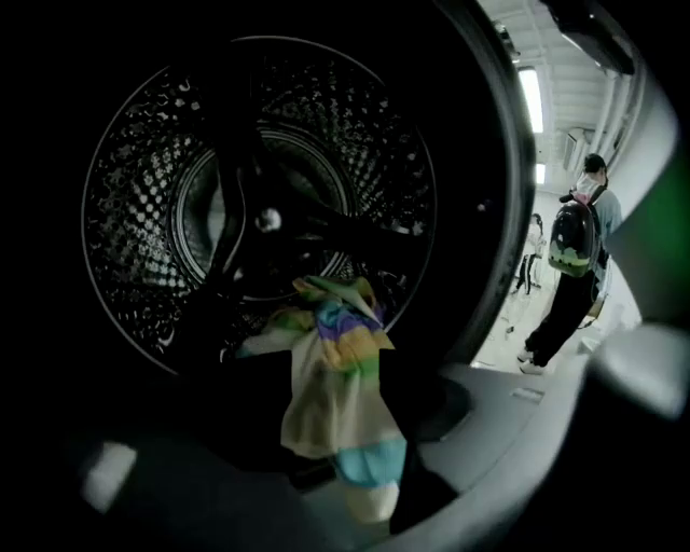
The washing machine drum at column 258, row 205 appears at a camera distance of 0.408 m.
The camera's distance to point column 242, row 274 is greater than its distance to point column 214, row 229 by 0.089 m.
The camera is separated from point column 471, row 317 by 0.138 m.
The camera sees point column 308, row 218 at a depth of 0.486 m.
